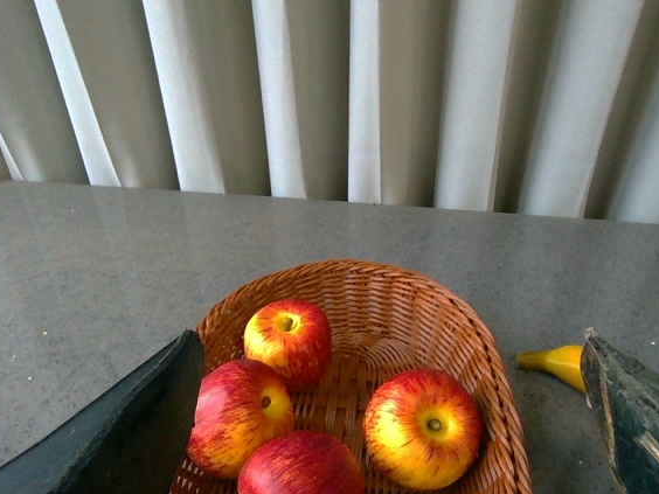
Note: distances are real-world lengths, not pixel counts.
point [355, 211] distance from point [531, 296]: 275mm
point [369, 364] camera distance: 399mm
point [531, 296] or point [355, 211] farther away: point [355, 211]
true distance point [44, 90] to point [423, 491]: 759mm
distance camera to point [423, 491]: 301mm
